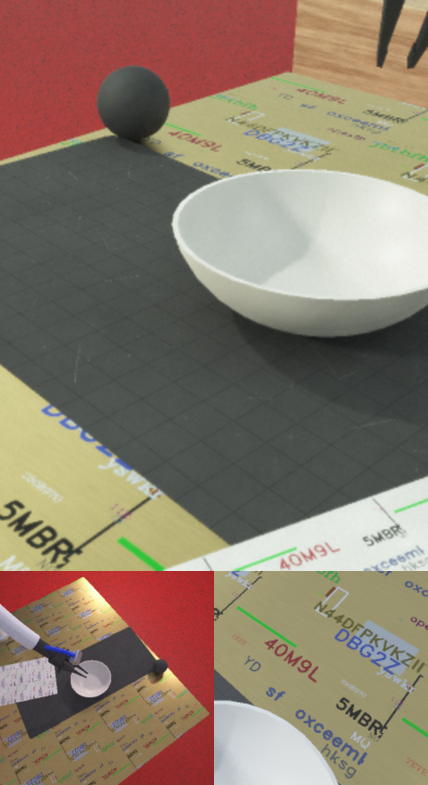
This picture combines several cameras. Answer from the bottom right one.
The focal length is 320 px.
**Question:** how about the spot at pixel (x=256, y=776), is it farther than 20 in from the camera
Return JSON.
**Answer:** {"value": false}

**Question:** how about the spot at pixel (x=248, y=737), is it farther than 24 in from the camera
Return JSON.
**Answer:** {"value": false}

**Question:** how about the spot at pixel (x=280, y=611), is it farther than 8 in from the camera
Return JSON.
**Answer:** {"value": true}

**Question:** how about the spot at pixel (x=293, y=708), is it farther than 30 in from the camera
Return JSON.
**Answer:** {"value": false}

